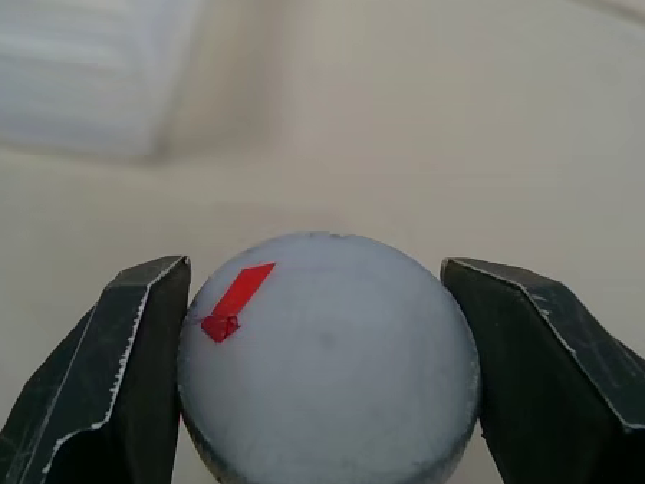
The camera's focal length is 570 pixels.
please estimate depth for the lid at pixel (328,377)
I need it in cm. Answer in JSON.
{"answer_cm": 8.0}
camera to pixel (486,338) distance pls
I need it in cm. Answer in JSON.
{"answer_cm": 8.7}
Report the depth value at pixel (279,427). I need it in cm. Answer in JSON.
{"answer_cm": 7.7}
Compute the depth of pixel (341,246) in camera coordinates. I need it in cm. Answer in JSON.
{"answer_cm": 9.7}
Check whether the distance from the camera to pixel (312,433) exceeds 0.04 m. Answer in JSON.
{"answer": true}
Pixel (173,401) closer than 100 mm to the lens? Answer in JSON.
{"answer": true}
